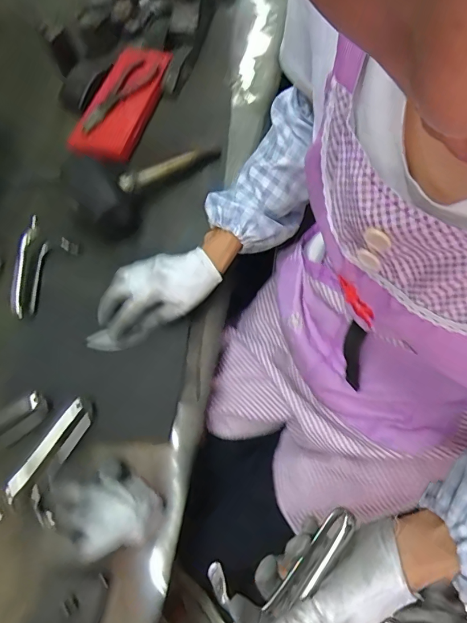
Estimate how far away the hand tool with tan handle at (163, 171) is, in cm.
61.2
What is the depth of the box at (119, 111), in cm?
69.9
